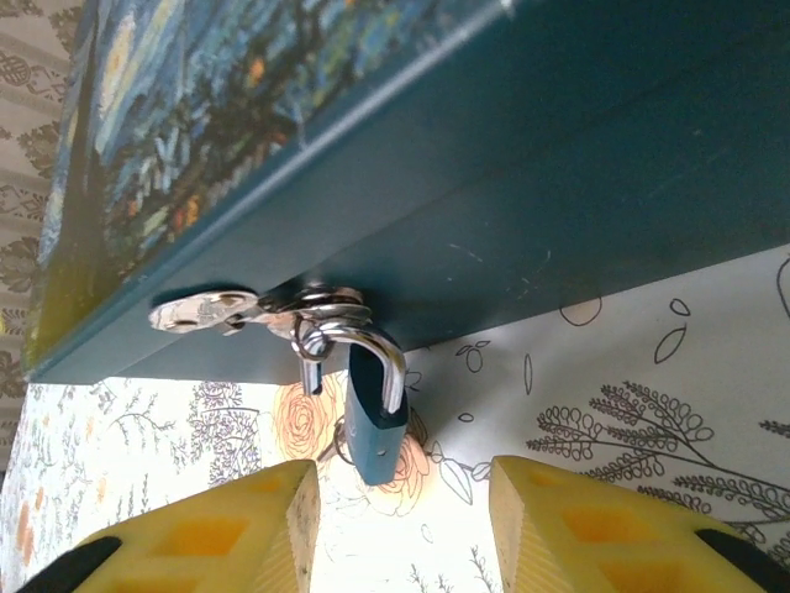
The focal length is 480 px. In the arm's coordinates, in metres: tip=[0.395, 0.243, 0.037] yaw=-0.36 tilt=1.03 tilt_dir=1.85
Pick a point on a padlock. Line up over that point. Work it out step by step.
Padlock: pixel (370, 420)
Spot straight below the gripper: (475, 475)
Gap right in the image ≈ -0.006 m
Gap up in the image ≈ 0.011 m
Image right, in the arm's axes = (cos(yaw), sin(yaw)) = (cos(-0.36), sin(-0.36)) = (0.936, -0.352)
Image up, in the arm's axes = (-sin(yaw), cos(yaw)) = (0.352, 0.936)
Move = gap right · image right + gap up · image up = -0.006 · (0.936, -0.352) + 0.011 · (0.352, 0.936) = (-0.002, 0.012) m
Target = tip + move = (0.395, 0.243) + (-0.002, 0.012) = (0.393, 0.255) m
Distance to move = √((-0.002)² + 0.012²) = 0.012 m
Lined up already (within 0.02 m)? 0.012 < 0.02, so yes
